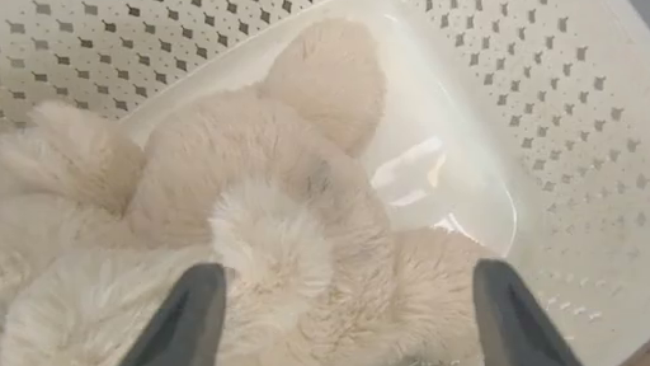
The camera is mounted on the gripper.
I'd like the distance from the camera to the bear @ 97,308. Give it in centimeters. 17.5 cm
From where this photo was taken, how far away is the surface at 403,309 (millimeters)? 251 mm
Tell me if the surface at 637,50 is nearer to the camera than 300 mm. yep
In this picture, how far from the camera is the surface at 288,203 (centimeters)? 18.6 cm
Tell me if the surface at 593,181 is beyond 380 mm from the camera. nope
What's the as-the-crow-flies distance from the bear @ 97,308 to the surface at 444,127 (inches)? 8.5 in
